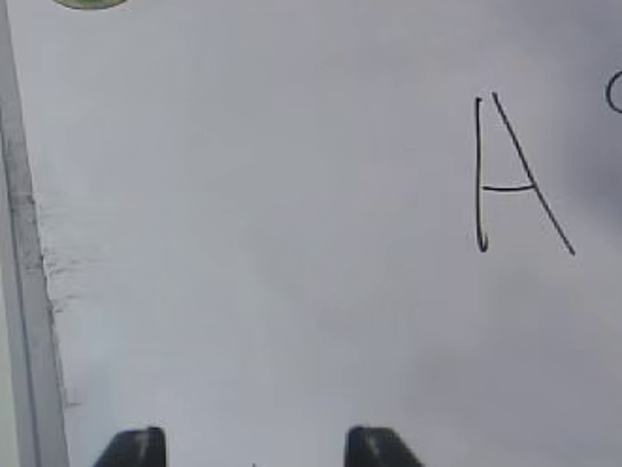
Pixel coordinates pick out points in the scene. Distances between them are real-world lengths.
The direct distance between the spot at pixel [213, 25] and the spot at pixel [315, 16] works out to 6 cm.
The distance from the camera to the spot at pixel [558, 349] is 39 cm.
The distance from the camera to the spot at pixel [279, 255] comes out to 41 cm.
The depth of the spot at pixel [97, 398] is 36 cm.
